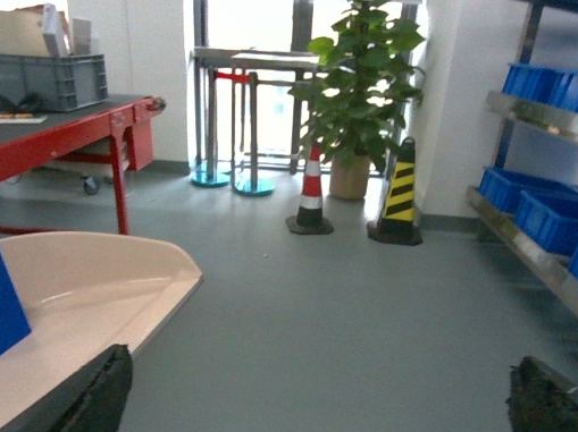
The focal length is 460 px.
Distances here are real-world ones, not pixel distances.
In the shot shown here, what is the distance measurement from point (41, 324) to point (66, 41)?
1.945 meters

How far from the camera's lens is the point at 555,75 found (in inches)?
80.05

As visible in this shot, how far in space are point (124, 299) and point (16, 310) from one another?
76mm

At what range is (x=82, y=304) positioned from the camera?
14.02 inches

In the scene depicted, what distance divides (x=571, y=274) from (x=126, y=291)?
1.819 m

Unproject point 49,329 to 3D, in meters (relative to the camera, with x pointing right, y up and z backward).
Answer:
(-0.178, -0.084, -0.326)

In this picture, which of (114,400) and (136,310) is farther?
(136,310)

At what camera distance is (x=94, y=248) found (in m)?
0.377

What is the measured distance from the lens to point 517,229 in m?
2.158

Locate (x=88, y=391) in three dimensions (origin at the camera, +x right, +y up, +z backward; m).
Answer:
(-0.036, -0.031, -0.077)

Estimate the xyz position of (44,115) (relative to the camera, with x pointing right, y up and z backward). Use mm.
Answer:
(-1000, 413, -1857)

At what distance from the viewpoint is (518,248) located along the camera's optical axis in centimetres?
211.9

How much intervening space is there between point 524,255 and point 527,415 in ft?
7.315

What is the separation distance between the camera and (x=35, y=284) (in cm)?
35.7

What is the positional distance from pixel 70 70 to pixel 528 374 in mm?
2213

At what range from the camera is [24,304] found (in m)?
0.347

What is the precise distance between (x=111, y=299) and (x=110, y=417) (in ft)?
0.971

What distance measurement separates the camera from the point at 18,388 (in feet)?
0.869

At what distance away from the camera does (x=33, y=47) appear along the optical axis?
1.933m
